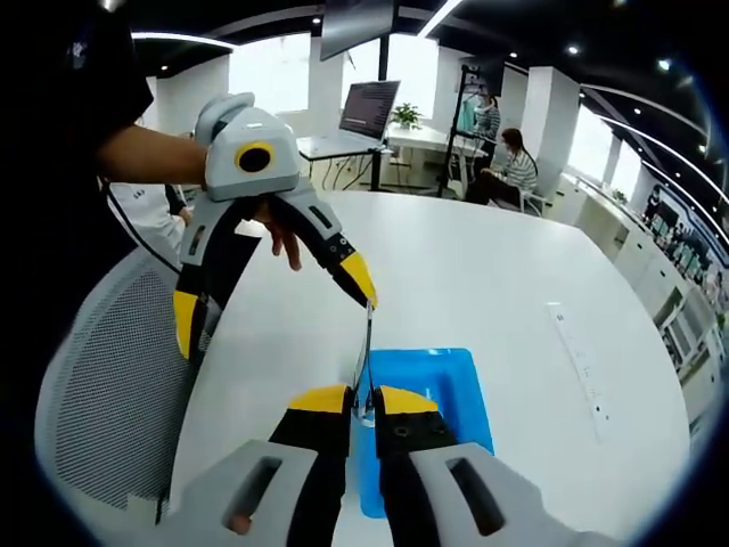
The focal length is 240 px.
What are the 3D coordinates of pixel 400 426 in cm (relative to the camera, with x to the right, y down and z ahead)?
(1.2, 5.2, 7.3)

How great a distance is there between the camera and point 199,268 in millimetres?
146

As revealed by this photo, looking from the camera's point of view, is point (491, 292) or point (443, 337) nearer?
point (443, 337)

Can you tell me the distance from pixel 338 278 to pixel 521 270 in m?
0.449

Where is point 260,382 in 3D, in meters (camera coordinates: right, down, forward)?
(-0.128, 0.124, 0.251)

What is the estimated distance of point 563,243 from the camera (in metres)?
0.599

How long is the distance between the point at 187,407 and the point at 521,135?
2.459m

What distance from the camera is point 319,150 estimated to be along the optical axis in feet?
2.198

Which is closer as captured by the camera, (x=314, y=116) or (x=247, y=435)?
(x=247, y=435)

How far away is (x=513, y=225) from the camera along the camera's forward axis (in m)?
0.632

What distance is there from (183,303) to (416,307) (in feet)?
1.007

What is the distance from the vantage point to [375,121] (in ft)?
2.270

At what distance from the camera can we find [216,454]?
0.562 ft

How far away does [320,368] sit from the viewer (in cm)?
27.5

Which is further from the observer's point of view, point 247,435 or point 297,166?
point 247,435

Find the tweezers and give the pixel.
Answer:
(366,366)

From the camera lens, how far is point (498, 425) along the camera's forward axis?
0.220 metres

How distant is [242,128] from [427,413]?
0.659 feet
